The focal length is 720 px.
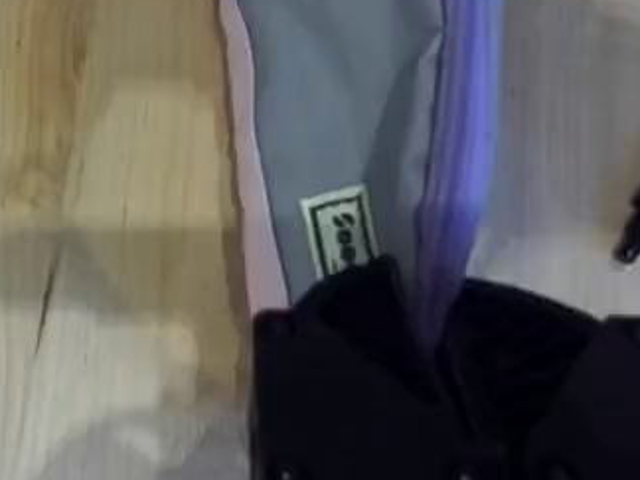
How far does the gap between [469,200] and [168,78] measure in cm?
14.0

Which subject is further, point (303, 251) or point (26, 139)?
point (26, 139)

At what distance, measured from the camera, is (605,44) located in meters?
0.309

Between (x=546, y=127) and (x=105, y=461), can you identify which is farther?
(x=546, y=127)

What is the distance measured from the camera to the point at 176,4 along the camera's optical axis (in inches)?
10.85

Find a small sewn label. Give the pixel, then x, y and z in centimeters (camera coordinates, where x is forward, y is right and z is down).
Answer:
[342, 240], at (21.8, 0.6, 0.0)

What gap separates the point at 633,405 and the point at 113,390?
0.570ft

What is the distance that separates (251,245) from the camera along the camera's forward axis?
0.786ft

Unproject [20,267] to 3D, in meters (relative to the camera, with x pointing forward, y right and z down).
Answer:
(0.246, -0.106, 0.010)

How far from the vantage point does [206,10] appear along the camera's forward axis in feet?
0.909

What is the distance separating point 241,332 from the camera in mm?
257

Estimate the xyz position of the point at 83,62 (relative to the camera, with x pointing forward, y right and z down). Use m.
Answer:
(0.264, -0.089, -0.067)

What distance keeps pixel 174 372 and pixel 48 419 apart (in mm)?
46

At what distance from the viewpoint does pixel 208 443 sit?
24.7 cm

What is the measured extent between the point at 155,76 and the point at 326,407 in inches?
7.21

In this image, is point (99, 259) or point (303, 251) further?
point (99, 259)

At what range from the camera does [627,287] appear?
11.41 inches

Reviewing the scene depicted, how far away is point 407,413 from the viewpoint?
0.400ft
